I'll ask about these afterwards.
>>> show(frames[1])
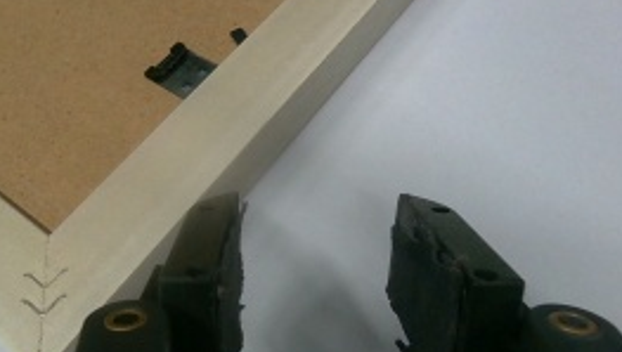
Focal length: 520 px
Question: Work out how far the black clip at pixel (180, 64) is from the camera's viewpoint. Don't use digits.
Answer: Five inches.

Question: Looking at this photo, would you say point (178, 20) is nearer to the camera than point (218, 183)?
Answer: No.

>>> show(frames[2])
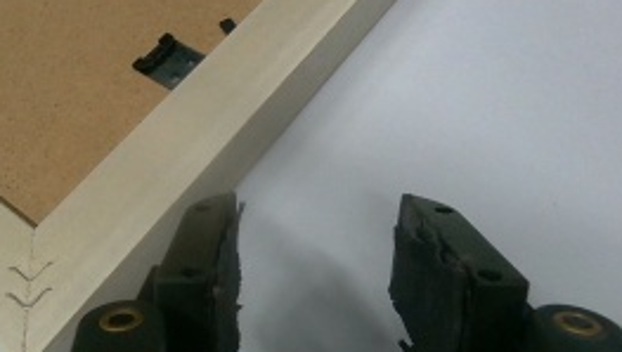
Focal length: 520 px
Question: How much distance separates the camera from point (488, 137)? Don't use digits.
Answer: Six inches.

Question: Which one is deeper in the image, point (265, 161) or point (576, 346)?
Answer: Point (265, 161).

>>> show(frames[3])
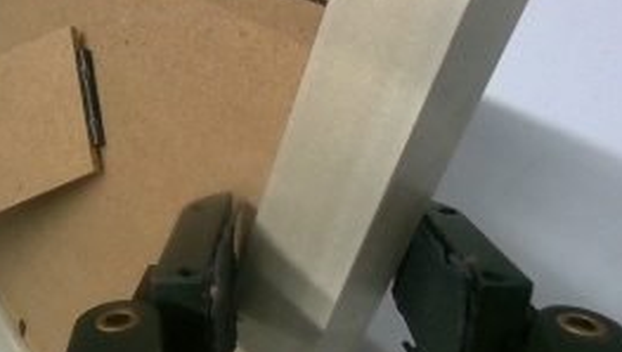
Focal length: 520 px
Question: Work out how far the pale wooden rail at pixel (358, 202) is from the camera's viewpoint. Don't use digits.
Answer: Three inches.

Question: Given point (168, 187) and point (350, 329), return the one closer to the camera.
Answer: Point (350, 329).

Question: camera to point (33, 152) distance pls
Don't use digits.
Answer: Seven inches.

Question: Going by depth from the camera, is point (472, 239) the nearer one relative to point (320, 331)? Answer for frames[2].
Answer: Yes.

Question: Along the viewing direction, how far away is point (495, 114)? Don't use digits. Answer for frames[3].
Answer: Nine inches.

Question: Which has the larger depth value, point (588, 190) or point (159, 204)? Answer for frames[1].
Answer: Point (588, 190).

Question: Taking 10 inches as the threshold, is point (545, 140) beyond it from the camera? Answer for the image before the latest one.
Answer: No.

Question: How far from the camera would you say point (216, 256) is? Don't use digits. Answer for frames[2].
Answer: Three inches.

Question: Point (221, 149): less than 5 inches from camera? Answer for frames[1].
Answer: Yes.

